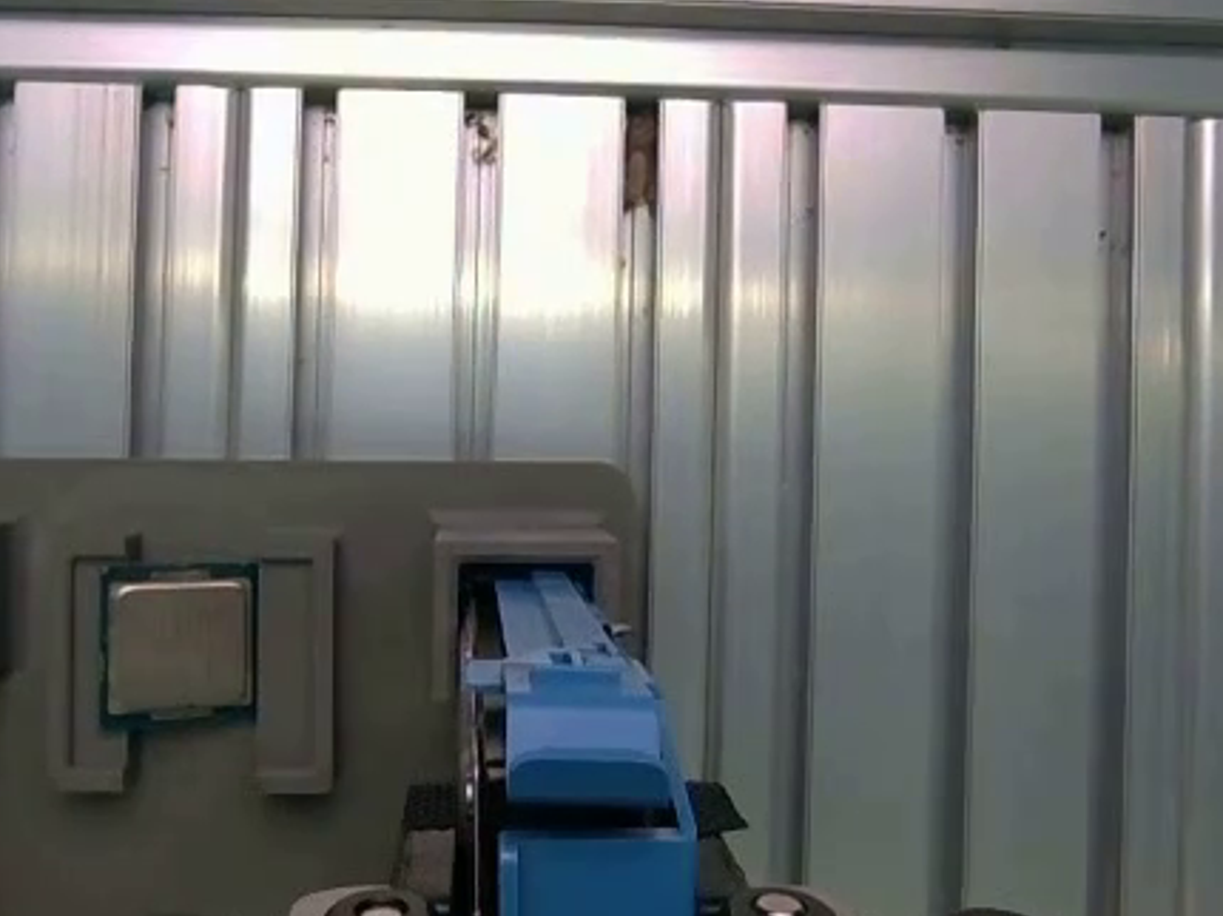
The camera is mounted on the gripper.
[INFO] the small square silver processor chip at x=174, y=635 distance to camera (inches): 10
